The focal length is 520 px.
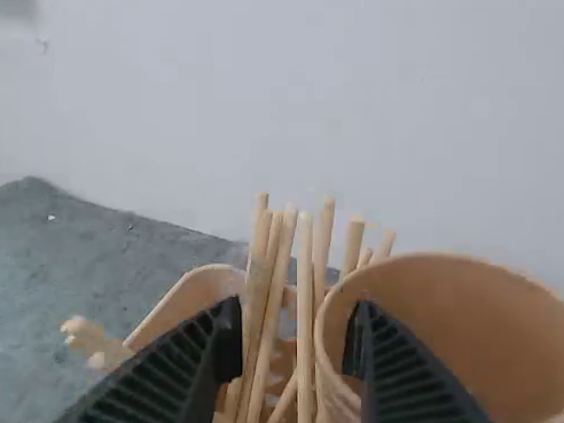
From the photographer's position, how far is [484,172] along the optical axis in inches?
16.08

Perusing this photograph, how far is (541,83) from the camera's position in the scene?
358 mm

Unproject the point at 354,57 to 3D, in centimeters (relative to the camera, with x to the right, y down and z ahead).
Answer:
(5.7, -12.1, 41.2)

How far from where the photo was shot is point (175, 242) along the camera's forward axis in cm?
57.8

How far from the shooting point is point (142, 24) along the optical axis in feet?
1.61

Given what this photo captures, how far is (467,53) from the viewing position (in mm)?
370

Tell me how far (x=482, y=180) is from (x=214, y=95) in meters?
0.25

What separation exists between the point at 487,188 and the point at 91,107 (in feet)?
1.41

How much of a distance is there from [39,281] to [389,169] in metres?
0.38

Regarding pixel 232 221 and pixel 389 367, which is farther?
pixel 232 221

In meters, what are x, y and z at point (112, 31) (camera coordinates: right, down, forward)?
(-0.169, -0.180, 0.513)

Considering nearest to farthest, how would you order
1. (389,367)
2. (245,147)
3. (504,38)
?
(389,367) → (504,38) → (245,147)

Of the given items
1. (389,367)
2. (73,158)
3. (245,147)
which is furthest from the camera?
(73,158)

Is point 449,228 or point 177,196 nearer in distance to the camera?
point 449,228

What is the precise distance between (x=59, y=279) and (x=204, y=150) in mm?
208

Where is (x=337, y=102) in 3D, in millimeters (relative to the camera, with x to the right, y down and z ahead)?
(47, -92, 439)

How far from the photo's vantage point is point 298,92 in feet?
1.48

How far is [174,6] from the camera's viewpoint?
465 mm

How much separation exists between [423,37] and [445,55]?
0.02 meters

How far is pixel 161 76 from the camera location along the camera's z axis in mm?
513

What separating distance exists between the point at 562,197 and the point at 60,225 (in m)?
0.53

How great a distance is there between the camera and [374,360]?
0.10 m

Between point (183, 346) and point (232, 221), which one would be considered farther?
point (232, 221)
